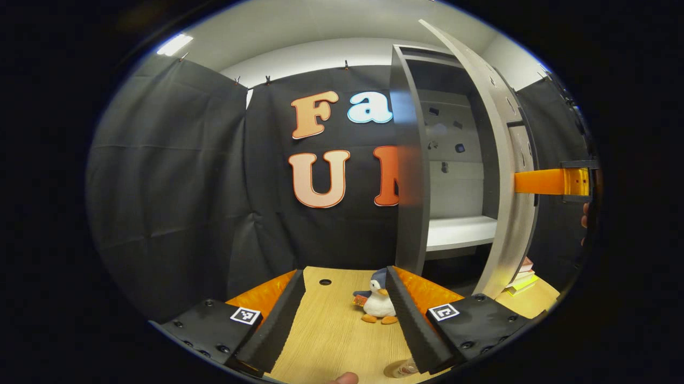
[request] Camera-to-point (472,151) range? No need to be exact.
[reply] 56 cm
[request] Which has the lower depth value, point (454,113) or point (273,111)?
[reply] Point (454,113)
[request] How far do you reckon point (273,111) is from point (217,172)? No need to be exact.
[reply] 54 cm
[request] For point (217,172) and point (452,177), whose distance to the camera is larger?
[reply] Point (217,172)
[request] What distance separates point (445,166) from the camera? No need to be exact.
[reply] 59 cm
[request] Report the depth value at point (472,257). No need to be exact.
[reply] 53 cm
